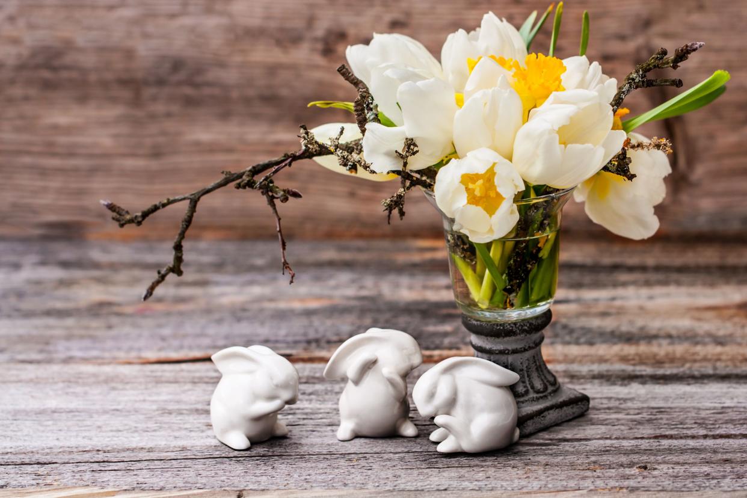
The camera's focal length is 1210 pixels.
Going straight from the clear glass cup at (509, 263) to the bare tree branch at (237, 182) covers 6 in.
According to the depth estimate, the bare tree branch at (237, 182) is 24 in from the camera.
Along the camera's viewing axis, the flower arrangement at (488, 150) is 21 in out.
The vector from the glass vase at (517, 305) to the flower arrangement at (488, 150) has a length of 4 in.
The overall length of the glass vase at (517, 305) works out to 4 in.
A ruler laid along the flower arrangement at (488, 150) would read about 11 in.
